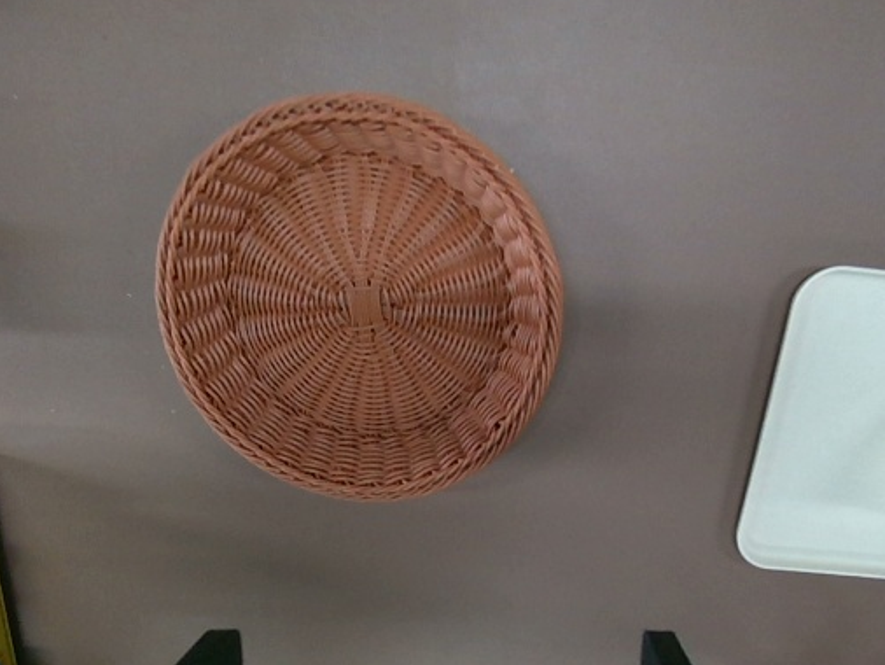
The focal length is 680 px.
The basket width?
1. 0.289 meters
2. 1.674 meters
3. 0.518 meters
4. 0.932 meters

1

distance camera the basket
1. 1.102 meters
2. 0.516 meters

2

